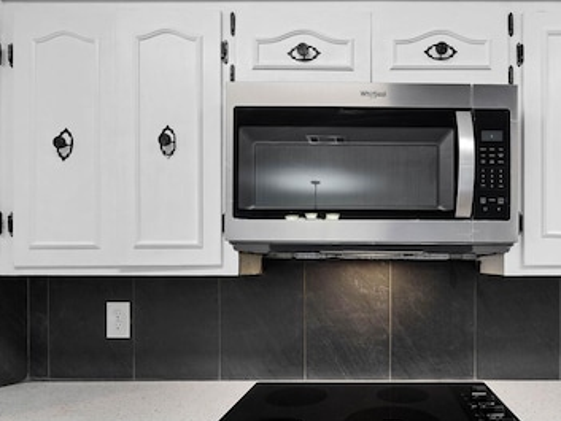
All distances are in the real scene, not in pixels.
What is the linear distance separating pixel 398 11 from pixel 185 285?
109 centimetres

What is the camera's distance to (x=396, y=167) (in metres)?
1.43

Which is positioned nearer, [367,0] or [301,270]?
[367,0]

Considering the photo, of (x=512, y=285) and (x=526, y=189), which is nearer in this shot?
(x=526, y=189)

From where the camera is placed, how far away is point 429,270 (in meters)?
1.78

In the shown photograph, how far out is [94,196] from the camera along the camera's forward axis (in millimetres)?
1614

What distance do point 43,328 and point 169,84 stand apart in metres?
0.95

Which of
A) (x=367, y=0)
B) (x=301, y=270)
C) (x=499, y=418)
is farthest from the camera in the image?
(x=301, y=270)

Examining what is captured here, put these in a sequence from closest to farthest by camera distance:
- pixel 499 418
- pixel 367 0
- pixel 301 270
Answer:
pixel 499 418, pixel 367 0, pixel 301 270

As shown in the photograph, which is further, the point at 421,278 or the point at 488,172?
the point at 421,278

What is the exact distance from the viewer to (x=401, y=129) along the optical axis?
4.70ft

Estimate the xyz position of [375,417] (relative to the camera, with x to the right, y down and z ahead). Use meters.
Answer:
(0.25, 0.55, 1.40)

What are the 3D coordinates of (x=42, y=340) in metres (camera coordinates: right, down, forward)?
(-0.78, 0.44, 1.97)

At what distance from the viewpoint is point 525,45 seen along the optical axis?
4.79 ft

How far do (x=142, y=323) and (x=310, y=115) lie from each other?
3.10 ft

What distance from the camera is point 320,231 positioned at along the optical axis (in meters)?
1.43

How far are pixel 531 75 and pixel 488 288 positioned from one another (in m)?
0.69

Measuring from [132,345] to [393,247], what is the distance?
39.0 inches

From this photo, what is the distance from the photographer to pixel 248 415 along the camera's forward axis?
4.80ft

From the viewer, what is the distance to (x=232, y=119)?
1.49m

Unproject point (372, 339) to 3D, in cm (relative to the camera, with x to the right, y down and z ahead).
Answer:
(31, 43, 179)

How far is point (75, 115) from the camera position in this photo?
1638mm

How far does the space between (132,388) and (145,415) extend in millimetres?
326
